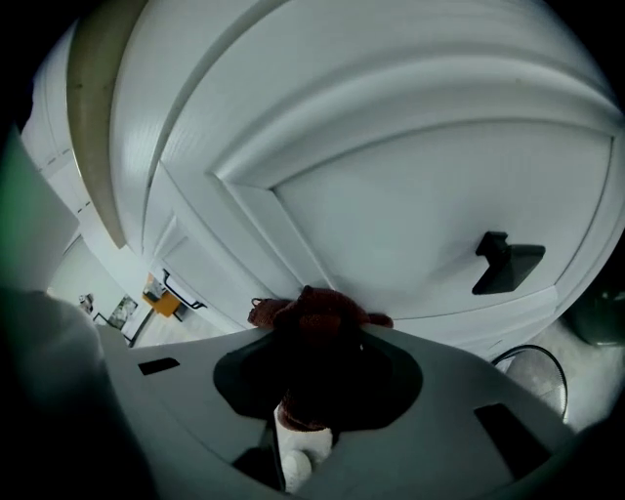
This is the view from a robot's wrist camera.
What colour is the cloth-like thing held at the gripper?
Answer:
Dark red
Can you tell how much farther the camera is from the spot at 271,329 than from the spot at 242,346?
Answer:
Estimated 2.2 cm.
Determine whether the dark red cloth at 314,315 or the spot at 264,337 is closer to the camera.
Answer:
That's the spot at 264,337.
Any idea how far the dark red cloth at 314,315 is from the spot at 264,337?
Answer:
Best guess: 3.6 cm.
Depth to the spot at 338,322, please.
Answer:
9.2 cm.
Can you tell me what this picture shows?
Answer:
A fisheye view from a gripper holding a reddish fabric-like item up close to a white panelled cabinet front, with part of a room visible at the left.
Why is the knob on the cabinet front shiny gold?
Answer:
The knob isn't gold; it is black.
